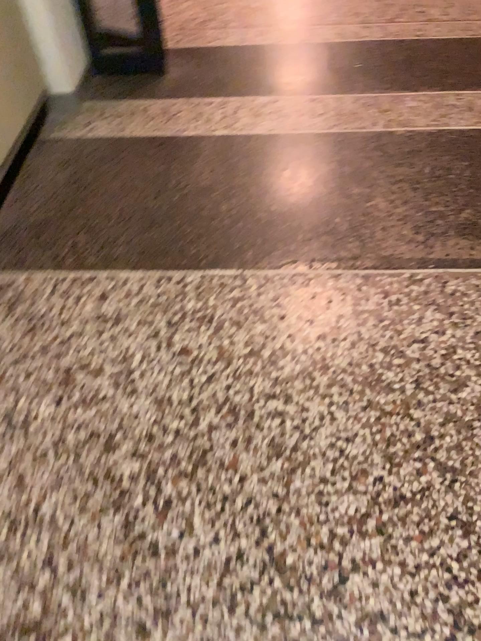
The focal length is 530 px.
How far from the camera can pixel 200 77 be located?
245 cm

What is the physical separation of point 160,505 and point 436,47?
96.1 inches

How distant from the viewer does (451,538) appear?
1.10 m

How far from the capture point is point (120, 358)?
4.73ft

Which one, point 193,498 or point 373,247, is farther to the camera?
point 373,247

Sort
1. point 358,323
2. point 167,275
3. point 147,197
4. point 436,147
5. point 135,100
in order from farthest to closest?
1. point 135,100
2. point 436,147
3. point 147,197
4. point 167,275
5. point 358,323

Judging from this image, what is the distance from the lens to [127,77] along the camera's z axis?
245cm

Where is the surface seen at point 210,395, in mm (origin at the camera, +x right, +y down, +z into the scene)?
(-74, 209, 1358)

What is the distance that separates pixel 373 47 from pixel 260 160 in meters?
1.07

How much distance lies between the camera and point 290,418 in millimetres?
1306

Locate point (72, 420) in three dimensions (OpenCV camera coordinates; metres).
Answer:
(-0.42, 0.27, 1.33)

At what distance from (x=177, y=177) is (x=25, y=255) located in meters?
0.60

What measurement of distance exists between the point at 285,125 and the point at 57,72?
956 millimetres

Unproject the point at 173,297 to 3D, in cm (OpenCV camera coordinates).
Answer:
(-20, -5, 157)

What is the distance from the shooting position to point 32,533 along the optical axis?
1.16 meters

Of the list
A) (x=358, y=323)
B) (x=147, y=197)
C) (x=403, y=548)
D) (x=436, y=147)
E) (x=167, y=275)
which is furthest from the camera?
(x=436, y=147)

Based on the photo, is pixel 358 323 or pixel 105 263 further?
pixel 105 263

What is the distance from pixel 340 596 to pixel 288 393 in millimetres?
473

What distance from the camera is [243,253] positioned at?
167cm

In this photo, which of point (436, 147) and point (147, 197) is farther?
point (436, 147)

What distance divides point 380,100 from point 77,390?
5.63 ft

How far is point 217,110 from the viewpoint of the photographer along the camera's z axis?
225 centimetres

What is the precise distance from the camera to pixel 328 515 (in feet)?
3.76
